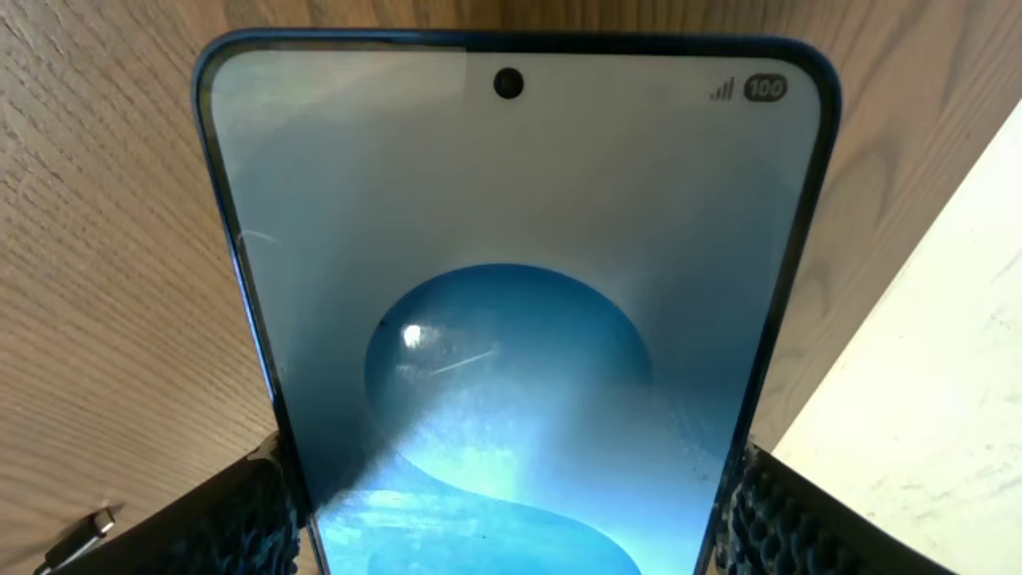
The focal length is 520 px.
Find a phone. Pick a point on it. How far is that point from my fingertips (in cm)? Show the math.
Where the fingertips would meet: at (510, 472), depth ≈ 9.5 cm
Phone: at (516, 200), depth ≈ 6.8 cm
Forward = object depth - fingertip depth = 6.8 - 9.5 = -2.7 cm
Right of the fingertips ≈ 0.1 cm
Down from the fingertips ≈ -4.5 cm
Total distance = √(forward² + right² + down²) = √((-2.7)² + 0.1² + (-4.5)²) = 5.2 cm
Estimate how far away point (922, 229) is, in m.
0.36
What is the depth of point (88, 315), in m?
0.15
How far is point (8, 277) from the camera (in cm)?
13.7
